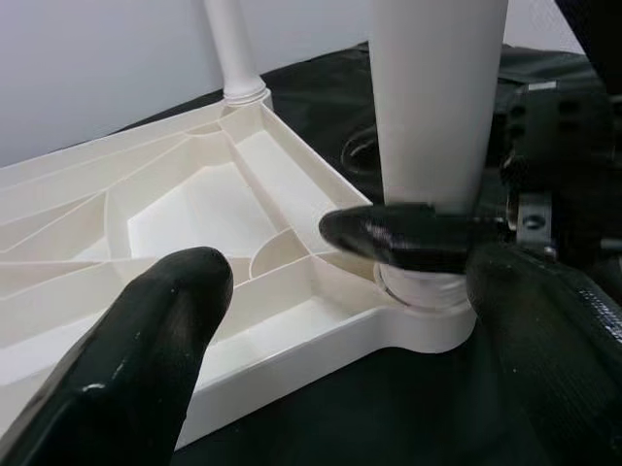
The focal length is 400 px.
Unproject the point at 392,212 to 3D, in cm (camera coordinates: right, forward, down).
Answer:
(2.9, 14.7, -0.7)

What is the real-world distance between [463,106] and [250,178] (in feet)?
0.73

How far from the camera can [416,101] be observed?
140 mm

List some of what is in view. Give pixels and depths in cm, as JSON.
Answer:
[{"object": "leg", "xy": [433, 107], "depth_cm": 14.0}]

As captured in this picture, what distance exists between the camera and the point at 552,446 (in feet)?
0.22

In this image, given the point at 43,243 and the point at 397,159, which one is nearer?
the point at 397,159

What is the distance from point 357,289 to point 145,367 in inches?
6.02

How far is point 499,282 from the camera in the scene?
8.2cm

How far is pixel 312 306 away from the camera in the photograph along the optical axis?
22.0 centimetres

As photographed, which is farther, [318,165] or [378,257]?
[318,165]

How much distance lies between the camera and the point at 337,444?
17.7 centimetres

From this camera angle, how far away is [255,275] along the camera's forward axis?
222 millimetres

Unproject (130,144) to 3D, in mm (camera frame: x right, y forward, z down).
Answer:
(-177, 380, -85)

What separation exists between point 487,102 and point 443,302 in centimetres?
8.8

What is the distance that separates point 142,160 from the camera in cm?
36.8

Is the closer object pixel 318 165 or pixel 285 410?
pixel 285 410

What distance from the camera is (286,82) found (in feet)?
1.89

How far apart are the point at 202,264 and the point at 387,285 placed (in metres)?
0.12
